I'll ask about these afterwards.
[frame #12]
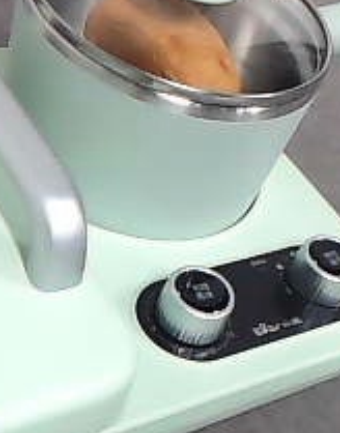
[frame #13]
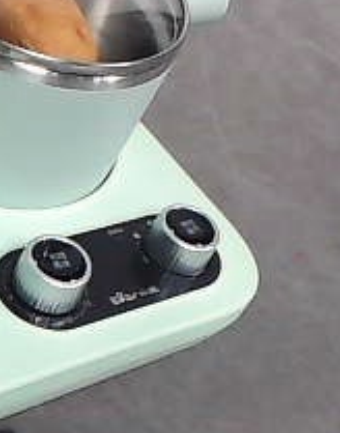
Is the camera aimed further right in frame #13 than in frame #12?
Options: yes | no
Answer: yes
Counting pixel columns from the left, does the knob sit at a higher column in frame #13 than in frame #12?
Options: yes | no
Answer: no
